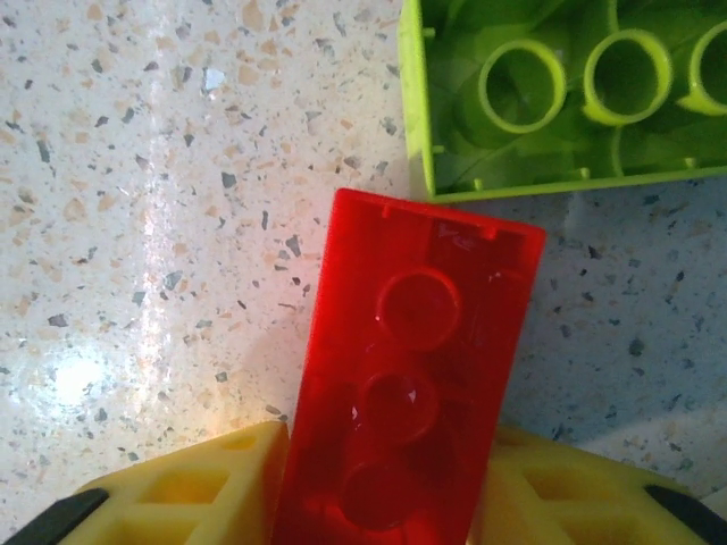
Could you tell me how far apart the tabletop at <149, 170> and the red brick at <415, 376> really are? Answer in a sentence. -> The vector from the tabletop at <149, 170> to the red brick at <415, 376> has a length of 6.3 centimeters.
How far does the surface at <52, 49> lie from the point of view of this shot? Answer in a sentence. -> The z-distance from the camera to the surface at <52, 49> is 8.1 centimeters.
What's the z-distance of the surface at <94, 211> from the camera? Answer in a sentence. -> The z-distance from the camera to the surface at <94, 211> is 8.5 centimeters.
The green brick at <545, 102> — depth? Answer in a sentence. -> Judging by eye, the green brick at <545, 102> is 6.9 centimeters from the camera.
